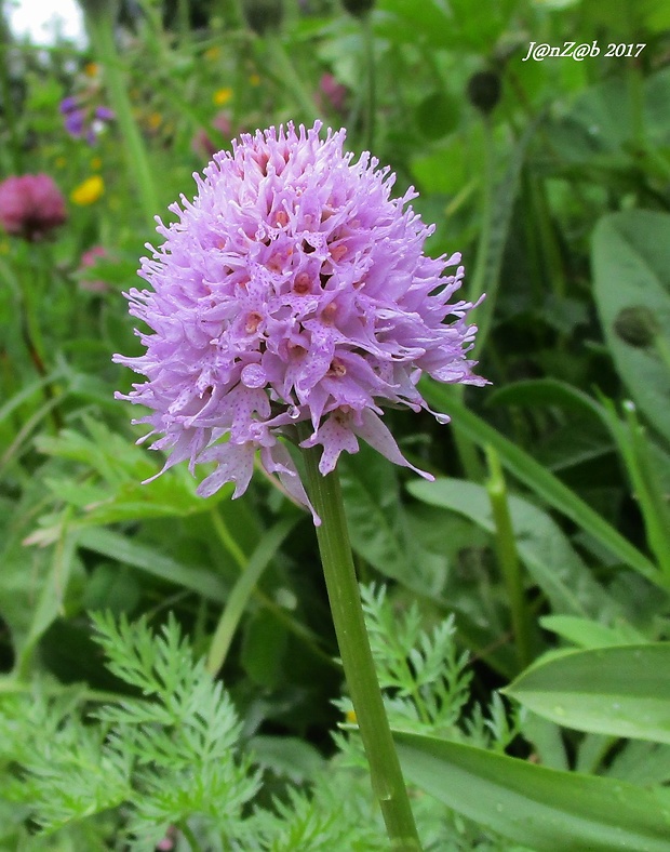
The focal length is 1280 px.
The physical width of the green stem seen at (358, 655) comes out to 3 mm.
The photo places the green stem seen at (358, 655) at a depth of 146 mm.
